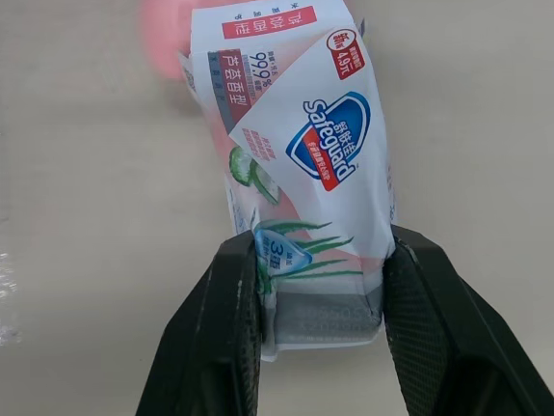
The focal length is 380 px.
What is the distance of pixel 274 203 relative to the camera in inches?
3.32

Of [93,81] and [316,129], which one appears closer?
[316,129]

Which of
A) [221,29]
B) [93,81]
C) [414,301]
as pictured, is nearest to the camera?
[414,301]

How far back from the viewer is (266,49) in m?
0.10

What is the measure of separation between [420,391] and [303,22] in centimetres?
9.3

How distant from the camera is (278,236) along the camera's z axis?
0.270ft

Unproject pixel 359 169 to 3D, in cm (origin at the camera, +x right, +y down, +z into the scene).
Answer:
(1.8, -0.9, 8.3)

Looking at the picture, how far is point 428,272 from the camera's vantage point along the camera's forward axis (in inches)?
2.70

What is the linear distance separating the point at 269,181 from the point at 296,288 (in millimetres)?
24

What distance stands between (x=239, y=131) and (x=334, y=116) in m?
0.02

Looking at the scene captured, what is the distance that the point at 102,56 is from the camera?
0.533 feet

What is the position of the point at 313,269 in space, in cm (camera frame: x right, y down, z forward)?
(0.8, 1.3, 8.0)

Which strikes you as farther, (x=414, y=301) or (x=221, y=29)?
(x=221, y=29)

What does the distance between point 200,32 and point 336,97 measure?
0.05 metres

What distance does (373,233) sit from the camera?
0.261 feet

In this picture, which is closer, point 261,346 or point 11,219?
point 261,346

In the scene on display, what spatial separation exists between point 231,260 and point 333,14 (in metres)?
0.07

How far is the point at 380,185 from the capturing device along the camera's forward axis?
82mm

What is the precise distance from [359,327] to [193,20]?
9.4cm

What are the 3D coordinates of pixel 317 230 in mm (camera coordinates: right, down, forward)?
(9, 5, 81)

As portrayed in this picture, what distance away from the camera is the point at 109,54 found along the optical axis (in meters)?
0.16

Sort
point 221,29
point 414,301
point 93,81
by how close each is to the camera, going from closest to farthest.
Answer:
point 414,301 → point 221,29 → point 93,81

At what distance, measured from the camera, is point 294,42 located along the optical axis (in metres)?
0.10
